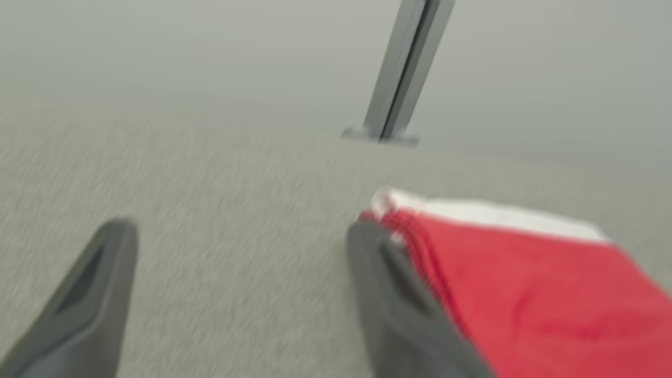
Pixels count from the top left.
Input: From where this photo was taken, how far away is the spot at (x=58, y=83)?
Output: 27 inches
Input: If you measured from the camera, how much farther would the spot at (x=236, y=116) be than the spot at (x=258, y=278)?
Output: 18 inches
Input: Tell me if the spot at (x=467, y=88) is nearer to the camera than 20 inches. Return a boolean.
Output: False
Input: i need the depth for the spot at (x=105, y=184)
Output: 13 inches
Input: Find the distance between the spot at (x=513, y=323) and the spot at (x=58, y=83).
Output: 26 inches
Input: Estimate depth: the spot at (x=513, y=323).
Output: 9 inches
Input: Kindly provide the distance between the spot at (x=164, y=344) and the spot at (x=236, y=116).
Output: 21 inches
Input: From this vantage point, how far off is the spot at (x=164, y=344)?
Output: 9 inches
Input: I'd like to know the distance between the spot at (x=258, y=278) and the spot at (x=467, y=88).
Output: 23 inches
